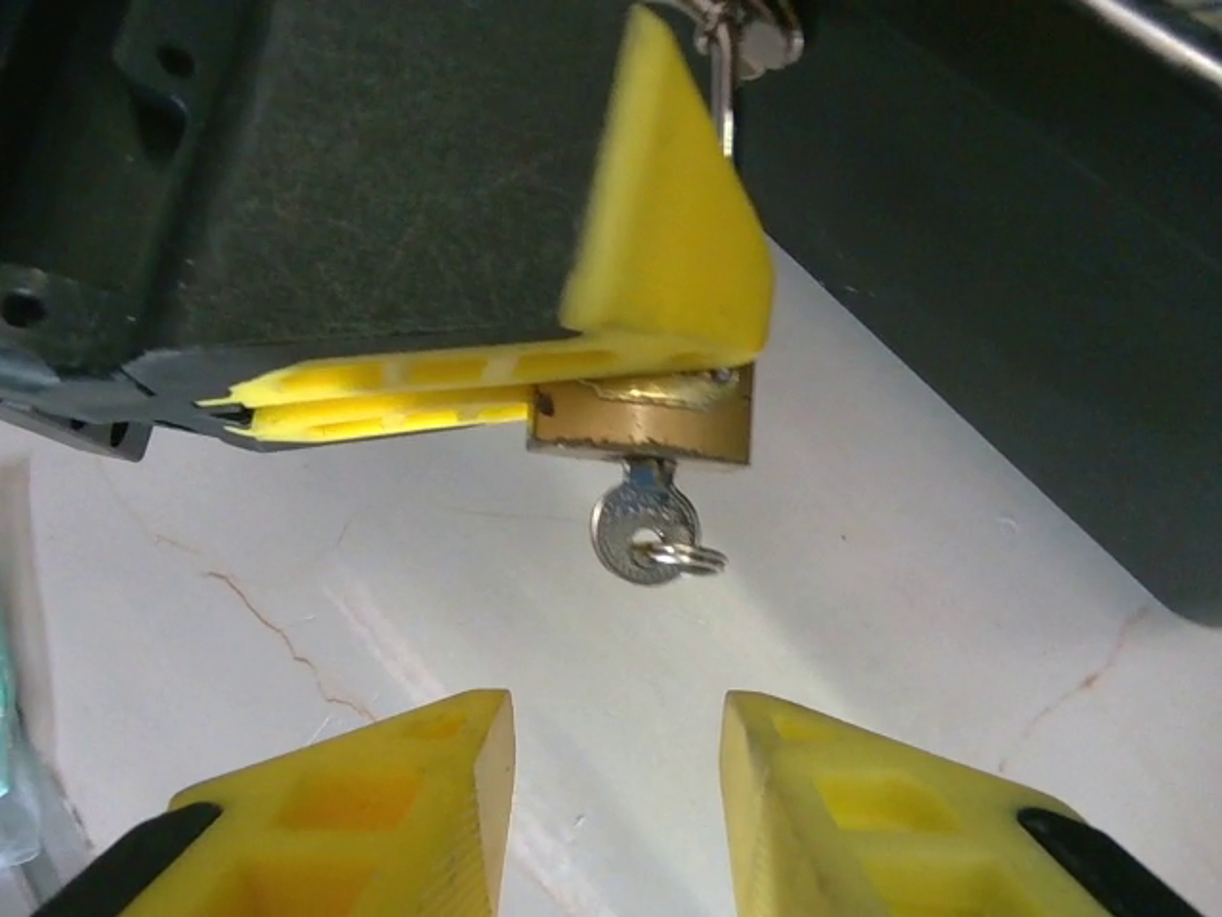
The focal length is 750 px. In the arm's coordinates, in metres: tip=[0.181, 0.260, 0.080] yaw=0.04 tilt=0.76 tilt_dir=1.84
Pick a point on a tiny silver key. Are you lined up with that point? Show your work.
Tiny silver key: at (638, 524)
Going straight down, the gripper lands at: (682, 703)
Gap right in the picture ≈ 0.002 m
Gap up in the picture ≈ 0.026 m
Picture right, in the arm's axes = (cos(yaw), sin(yaw)) = (cos(0.04), sin(0.04)) = (0.999, 0.040)
Picture up, in the arm's axes = (-sin(yaw), cos(yaw)) = (-0.040, 0.999)
Move = gap right × picture right + gap up × picture up = 0.002 × (0.999, 0.040) + 0.026 × (-0.040, 0.999) = (0.001, 0.026) m
Goal = tip + move = (0.181, 0.260) + (0.001, 0.026) = (0.182, 0.286) m
Distance to move = √(0.001² + 0.026²) = 0.026 m
Lined up (within 0.02 m)? 0.026 ≥ 0.02, so no
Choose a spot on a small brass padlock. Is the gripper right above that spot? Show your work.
Small brass padlock: at (650, 425)
Going straight down, the gripper lands at: (682, 703)
Gap right in the picture ≈ 0.005 m (measured in the arm's xy plane; from this camera angle, the point appears left of the landing spot)
Gap up in the picture ≈ 0.037 m
Picture right, in the arm's axes = (cos(yaw), sin(yaw)) = (cos(0.04), sin(0.04)) = (0.999, 0.040)
Picture up, in the arm's axes = (-sin(yaw), cos(yaw)) = (-0.040, 0.999)
Move = gap right × picture right + gap up × picture up = 0.005 × (0.999, 0.040) + 0.037 × (-0.040, 0.999) = (0.004, 0.037) m
Goal = tip + move = (0.181, 0.260) + (0.004, 0.037) = (0.185, 0.297) m
Distance to move = √(0.004² + 0.037²) = 0.037 m
Lined up (within 0.02 m)? 0.037 ≥ 0.02, so no
